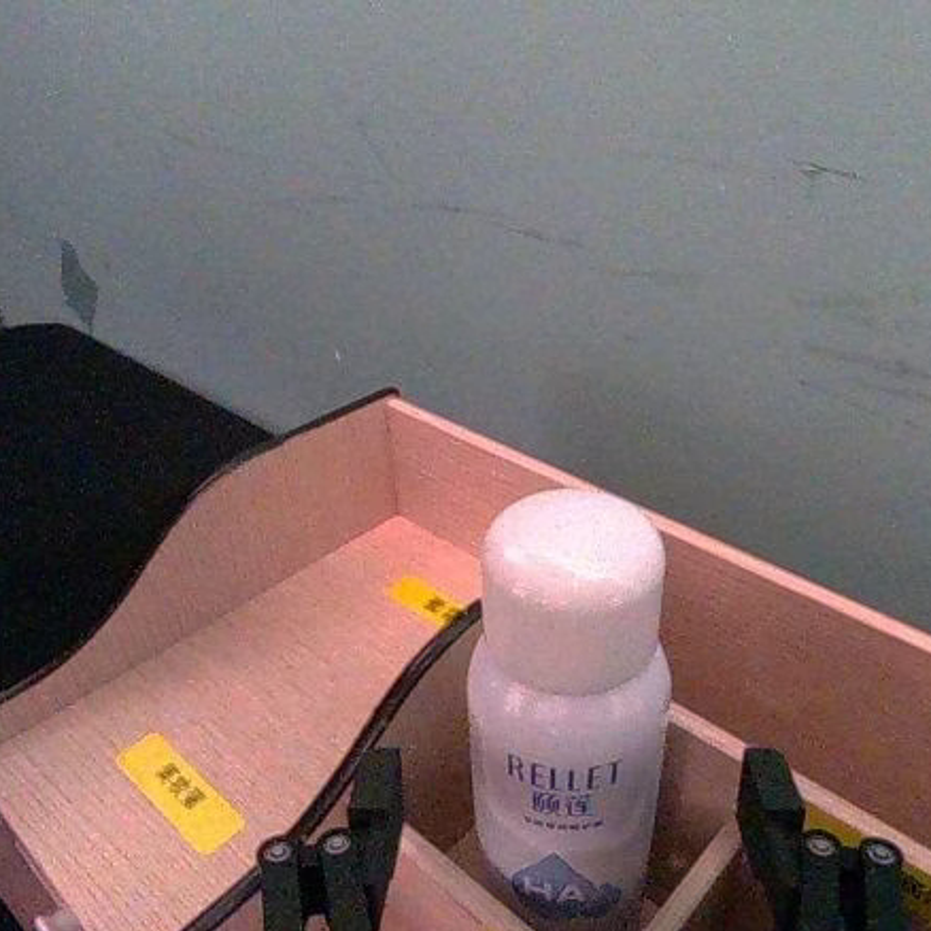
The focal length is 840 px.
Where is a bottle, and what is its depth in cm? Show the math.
Position in the image: (568, 679)
Endpoints: (470, 716), (666, 716)
Size in pixels = 666 - 470 = 196 px
Real size ≈ 4.0 cm
Depth = focal length × real size / size in pixels = 840 × 4.0 / 196 = 17.1 cm
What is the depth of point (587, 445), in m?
0.398
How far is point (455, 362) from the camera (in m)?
0.431
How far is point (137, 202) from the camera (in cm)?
56.8
